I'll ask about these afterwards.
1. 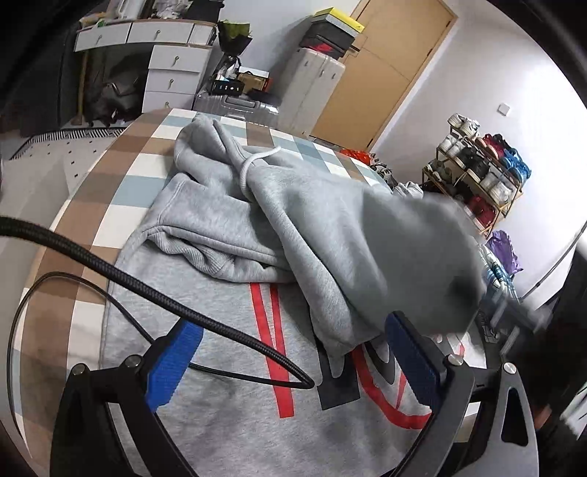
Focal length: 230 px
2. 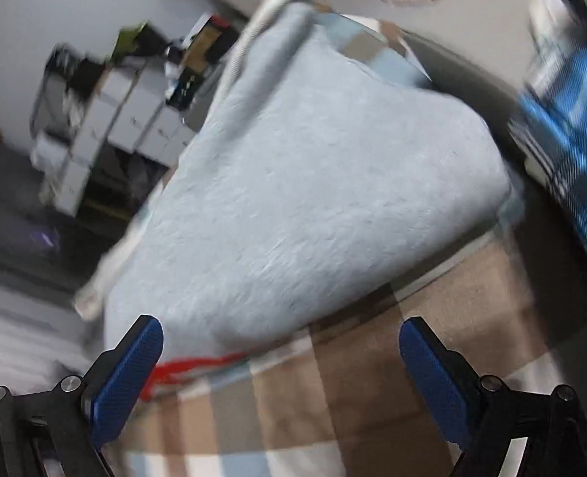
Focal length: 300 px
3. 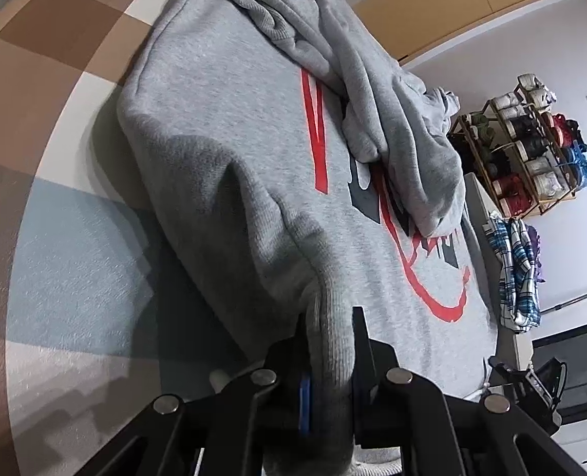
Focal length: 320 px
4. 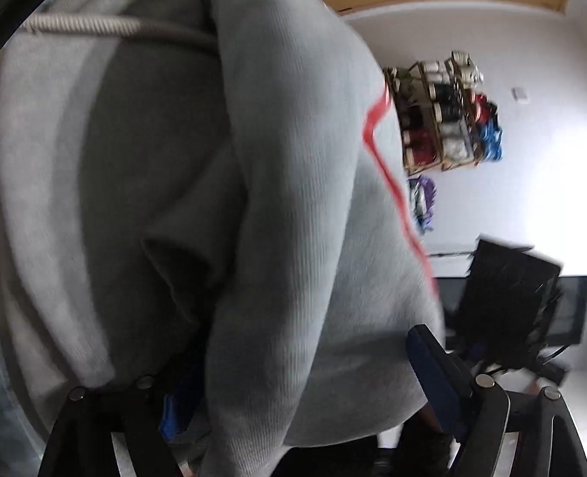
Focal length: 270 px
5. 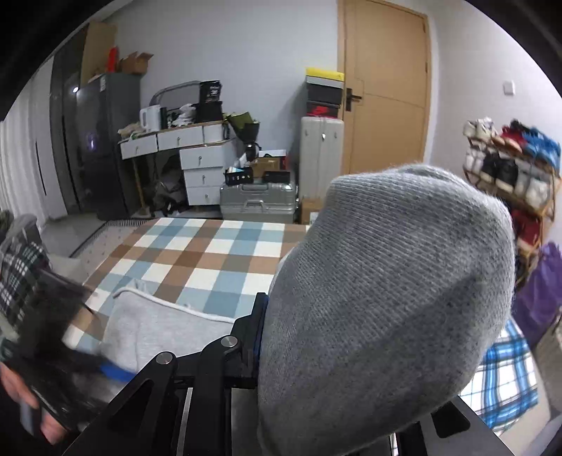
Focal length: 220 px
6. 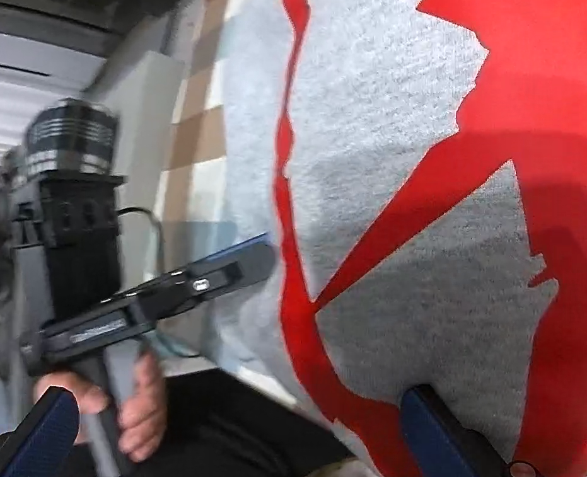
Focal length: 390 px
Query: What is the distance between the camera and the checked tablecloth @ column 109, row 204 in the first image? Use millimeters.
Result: The depth is 183 millimetres.
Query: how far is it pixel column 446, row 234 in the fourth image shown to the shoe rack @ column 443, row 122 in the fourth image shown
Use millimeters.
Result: Just about 667 millimetres.
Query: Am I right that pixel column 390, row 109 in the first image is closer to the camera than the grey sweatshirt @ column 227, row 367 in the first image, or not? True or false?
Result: False
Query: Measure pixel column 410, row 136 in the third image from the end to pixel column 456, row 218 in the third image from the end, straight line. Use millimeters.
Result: Approximately 558 millimetres.
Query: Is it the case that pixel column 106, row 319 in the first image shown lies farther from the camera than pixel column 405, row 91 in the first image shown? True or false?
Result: False
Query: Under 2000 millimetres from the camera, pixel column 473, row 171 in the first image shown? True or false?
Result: True
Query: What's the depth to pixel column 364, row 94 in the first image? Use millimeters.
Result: I'd estimate 1651 millimetres.
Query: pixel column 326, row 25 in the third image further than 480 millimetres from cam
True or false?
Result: False
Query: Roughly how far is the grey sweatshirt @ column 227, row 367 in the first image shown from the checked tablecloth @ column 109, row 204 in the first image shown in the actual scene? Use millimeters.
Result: 201 millimetres
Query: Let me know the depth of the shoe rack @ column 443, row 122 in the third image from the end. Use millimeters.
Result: Around 1220 millimetres.
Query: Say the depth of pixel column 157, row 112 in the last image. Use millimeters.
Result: Somewhere near 434 millimetres.
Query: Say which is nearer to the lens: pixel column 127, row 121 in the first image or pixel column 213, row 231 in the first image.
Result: Pixel column 213, row 231 in the first image, it seems.
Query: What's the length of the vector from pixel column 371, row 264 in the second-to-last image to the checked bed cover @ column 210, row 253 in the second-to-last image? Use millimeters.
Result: It comes to 500 millimetres.
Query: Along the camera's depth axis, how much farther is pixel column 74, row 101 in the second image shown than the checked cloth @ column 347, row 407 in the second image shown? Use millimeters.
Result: It's 925 millimetres deeper.
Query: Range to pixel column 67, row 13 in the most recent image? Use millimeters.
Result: It's roughly 1770 millimetres from the lens.
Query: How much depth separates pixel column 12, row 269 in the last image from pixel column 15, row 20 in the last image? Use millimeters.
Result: 229 millimetres, approximately.
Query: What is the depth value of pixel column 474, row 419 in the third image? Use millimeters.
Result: Close to 62 millimetres.
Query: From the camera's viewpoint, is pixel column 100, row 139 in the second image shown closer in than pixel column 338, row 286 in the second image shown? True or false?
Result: False
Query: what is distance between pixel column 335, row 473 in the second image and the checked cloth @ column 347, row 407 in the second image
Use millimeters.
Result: Just about 53 millimetres.
